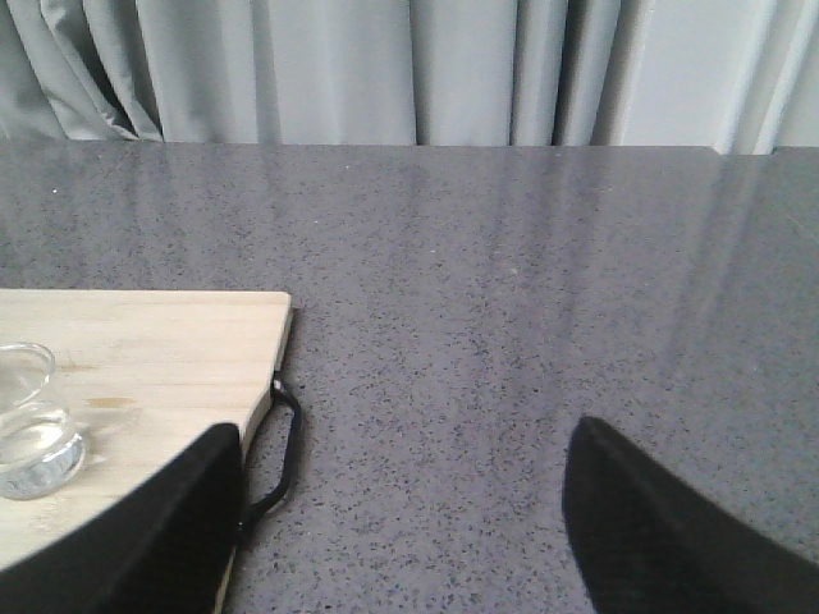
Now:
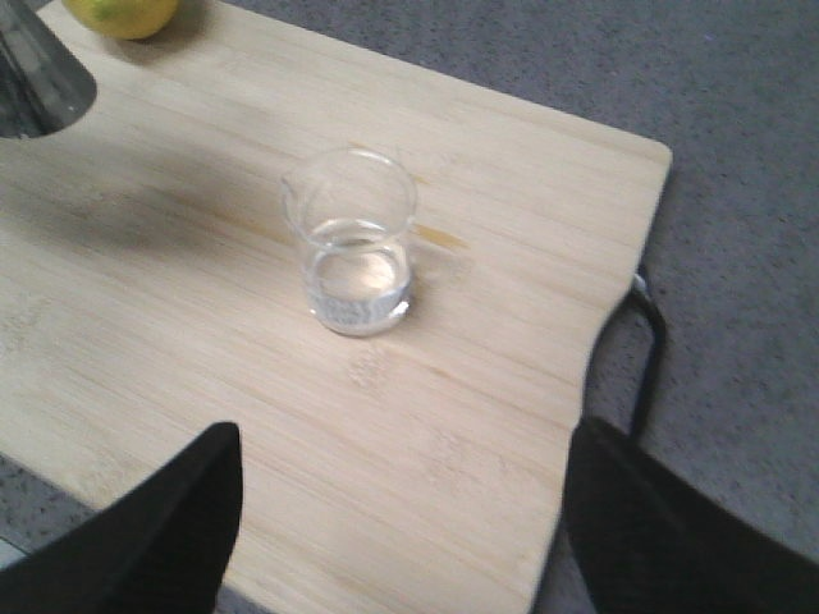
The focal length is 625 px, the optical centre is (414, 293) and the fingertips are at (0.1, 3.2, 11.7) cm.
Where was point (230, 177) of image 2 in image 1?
out of view
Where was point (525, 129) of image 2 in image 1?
[176, 309]
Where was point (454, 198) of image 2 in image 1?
[121, 371]
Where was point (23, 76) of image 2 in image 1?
out of view
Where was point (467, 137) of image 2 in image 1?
[128, 327]
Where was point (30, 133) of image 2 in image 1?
out of view
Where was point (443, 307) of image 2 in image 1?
[117, 449]
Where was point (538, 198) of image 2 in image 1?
[191, 351]
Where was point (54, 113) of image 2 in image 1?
out of view
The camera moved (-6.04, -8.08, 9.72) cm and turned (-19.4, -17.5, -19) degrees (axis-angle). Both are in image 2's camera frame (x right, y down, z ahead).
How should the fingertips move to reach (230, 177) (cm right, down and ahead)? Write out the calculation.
In image 1: out of view, so can't triangulate
Depth: about 31.2 cm
Right of the camera = (x - centre x) * depth / focal length = (230 - 414) * 31.2 / 625 = -9.2 cm
Down from the camera = (y - centre y) * depth / focal length = (177 - 293) * 31.2 / 625 = -5.8 cm
Offset = (right, down, depth) - fingertips = (-9.2, -5.8, 31.2) - (0.1, 3.2, 11.7) = (-9.3, -9.0, 19.5) cm
Would closing now pinch that exact spot? no
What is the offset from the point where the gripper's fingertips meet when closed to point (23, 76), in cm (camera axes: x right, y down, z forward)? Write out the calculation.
In image 1: out of view, so can't triangulate
Depth: about 21.5 cm
Right of the camera: about -13.3 cm
Down from the camera: about -7.4 cm
Offset = (right, down, depth) - fingertips = (-13.3, -7.4, 21.5) - (0.1, 3.2, 11.7) = (-13.4, -10.6, 9.8) cm
Would closing now pinch that exact spot? no
